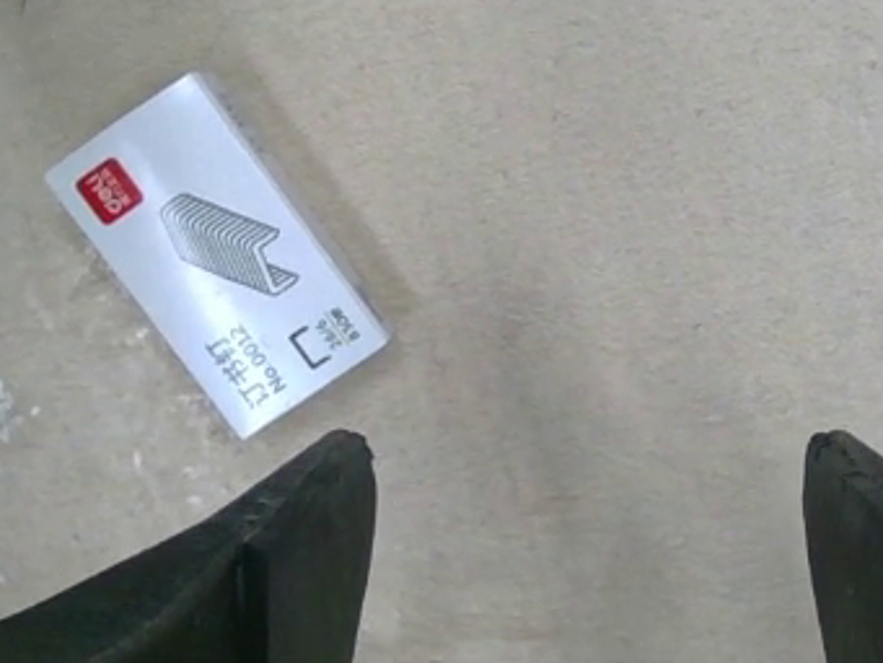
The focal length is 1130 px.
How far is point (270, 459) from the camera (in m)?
0.208
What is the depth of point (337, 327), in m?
0.188
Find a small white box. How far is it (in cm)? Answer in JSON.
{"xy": [211, 247], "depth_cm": 18.3}
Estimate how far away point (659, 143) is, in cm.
20.2
